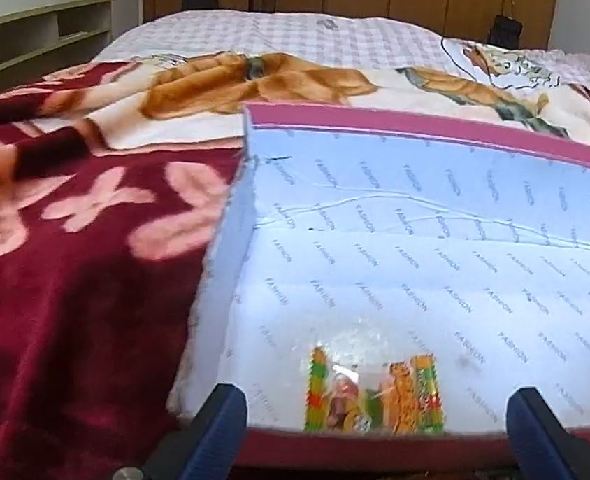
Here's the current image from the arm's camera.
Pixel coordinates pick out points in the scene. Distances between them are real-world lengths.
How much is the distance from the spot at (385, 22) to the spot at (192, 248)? 935 mm
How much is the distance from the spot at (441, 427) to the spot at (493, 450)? 31 mm
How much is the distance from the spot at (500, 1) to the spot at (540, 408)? 3152 mm
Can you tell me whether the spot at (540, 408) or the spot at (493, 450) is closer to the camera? The spot at (540, 408)
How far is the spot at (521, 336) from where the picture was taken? 216 mm
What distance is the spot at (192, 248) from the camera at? 274 mm
